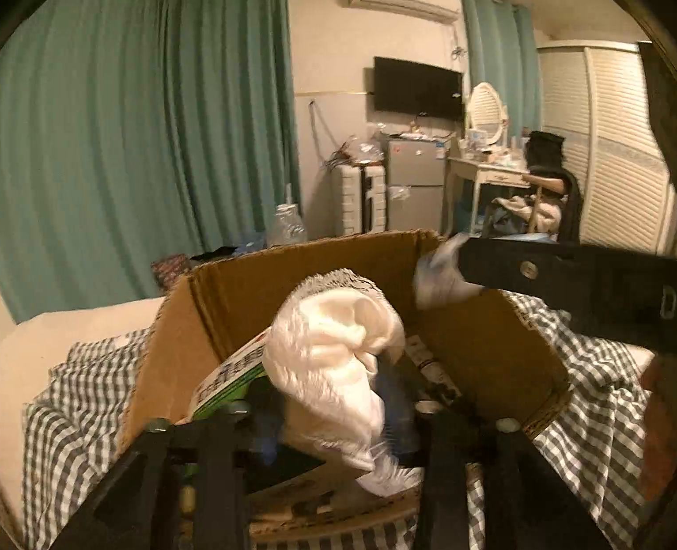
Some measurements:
1. distance from camera to pixel (x=546, y=170) in feet?
About 4 ft
2. Need depth of pixel (x=501, y=222) from the camera. Give it in feet.
About 5 ft
3. Depth check: is pixel (x=346, y=106) in front of pixel (x=525, y=199) from the camera's point of view?
No
4. How much distance separates the camera from pixel (x=439, y=162) in feet?
About 5 ft
5. Can you tell how far pixel (x=334, y=183) is from the camera in feet?
About 6 ft
6. Estimate the distance from the camera to pixel (x=230, y=156). Give it in feet.
About 6 ft
7. how far pixel (x=525, y=199) from pixel (x=334, y=183)
Give it in feet.
About 4 ft
8. Distance, pixel (x=501, y=222) to pixel (x=439, y=162) in feet?
About 2 ft
